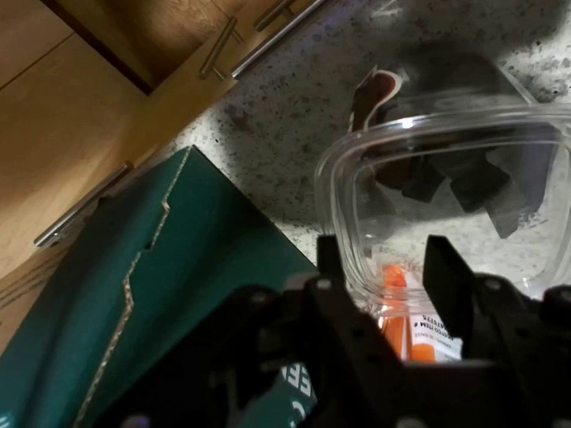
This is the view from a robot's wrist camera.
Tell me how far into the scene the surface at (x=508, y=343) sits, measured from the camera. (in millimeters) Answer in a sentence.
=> The depth of the surface at (x=508, y=343) is 91 millimeters.
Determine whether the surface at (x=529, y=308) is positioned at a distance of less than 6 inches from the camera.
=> yes
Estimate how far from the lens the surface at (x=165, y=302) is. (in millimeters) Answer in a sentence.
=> The surface at (x=165, y=302) appears at a camera distance of 249 millimeters.
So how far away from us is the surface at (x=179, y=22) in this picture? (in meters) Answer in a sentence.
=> From where the picture was taken, the surface at (x=179, y=22) is about 1.196 meters away.
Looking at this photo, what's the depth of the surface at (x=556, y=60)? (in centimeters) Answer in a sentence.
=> Along the camera's viewing axis, the surface at (x=556, y=60) is 26.9 centimeters out.
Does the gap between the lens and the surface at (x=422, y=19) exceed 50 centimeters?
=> no
